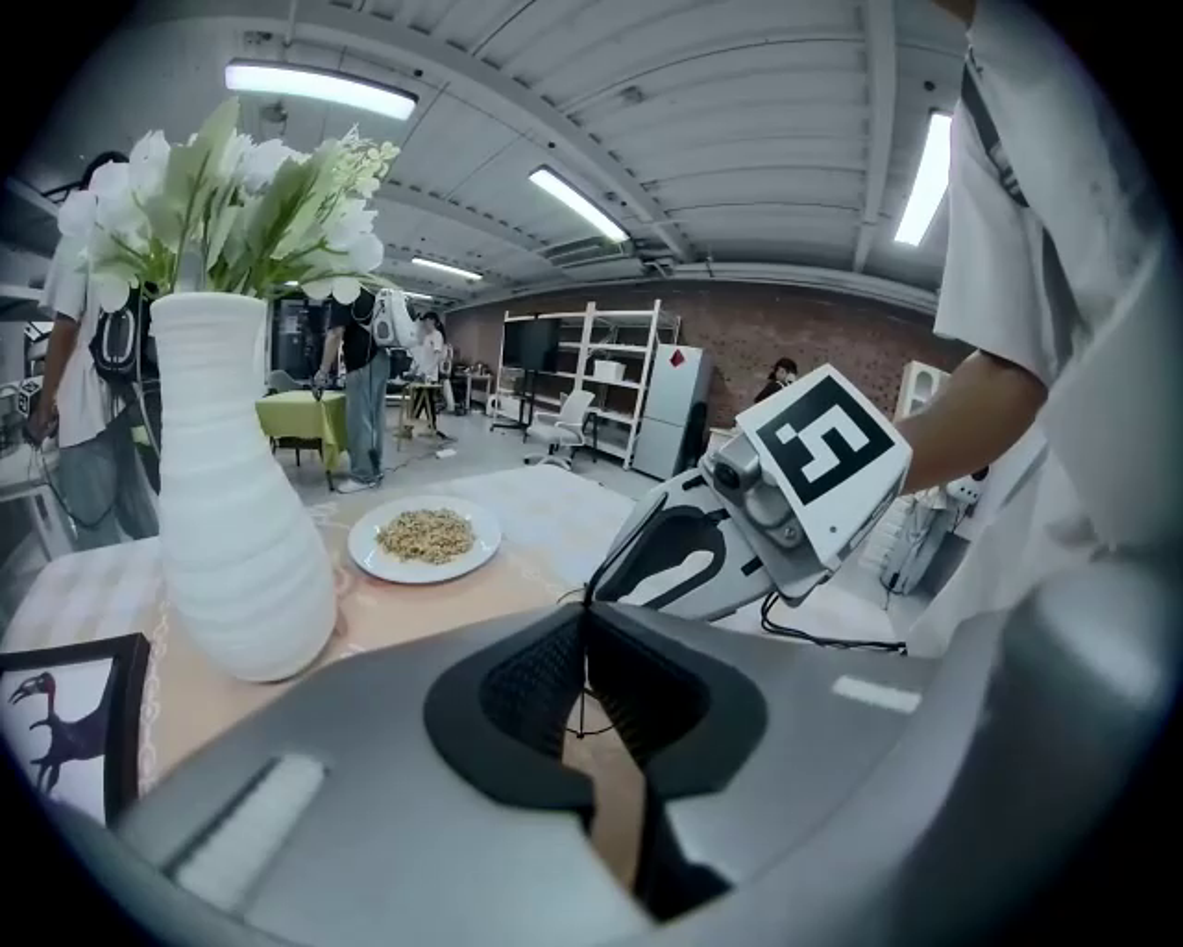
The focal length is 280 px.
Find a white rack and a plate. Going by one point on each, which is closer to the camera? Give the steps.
White rack: pixel (601, 326), depth ≈ 377.1 cm
Plate: pixel (366, 553), depth ≈ 20.7 cm
Depths: 20.7 < 377.1
Closer to the camera: plate
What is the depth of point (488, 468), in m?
2.67
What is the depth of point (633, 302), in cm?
362.4
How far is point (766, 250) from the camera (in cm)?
235.9
